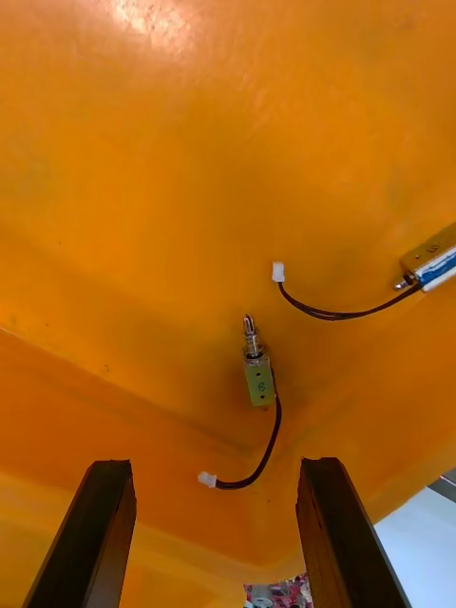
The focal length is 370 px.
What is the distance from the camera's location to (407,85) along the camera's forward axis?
14.6 cm

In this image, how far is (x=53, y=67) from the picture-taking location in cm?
13.7

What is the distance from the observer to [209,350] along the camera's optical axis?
20.0 centimetres

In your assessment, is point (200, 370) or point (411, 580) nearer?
point (200, 370)

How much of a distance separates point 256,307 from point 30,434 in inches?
4.65

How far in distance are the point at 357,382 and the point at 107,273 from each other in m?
0.14

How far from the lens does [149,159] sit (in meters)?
0.15

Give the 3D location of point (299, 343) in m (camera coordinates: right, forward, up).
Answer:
(0.043, 0.201, -0.026)

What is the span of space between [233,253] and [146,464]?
0.11 metres

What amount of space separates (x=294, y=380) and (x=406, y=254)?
9.0 centimetres

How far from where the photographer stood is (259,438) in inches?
9.18

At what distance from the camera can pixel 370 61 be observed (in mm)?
142

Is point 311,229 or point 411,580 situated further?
point 411,580

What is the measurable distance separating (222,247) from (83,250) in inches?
2.53

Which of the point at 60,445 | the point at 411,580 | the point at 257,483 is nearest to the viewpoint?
the point at 60,445

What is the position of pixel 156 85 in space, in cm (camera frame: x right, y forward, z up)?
(-2.4, 14.2, 8.0)

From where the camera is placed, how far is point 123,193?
0.16m

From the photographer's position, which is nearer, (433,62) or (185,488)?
(433,62)

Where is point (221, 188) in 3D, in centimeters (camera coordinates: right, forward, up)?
(0.1, 16.1, 4.6)

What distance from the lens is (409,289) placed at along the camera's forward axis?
0.582 ft

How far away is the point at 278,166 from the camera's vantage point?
15.8 centimetres

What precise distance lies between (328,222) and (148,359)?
11.5 centimetres

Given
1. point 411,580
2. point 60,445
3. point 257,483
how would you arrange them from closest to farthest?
point 60,445, point 257,483, point 411,580
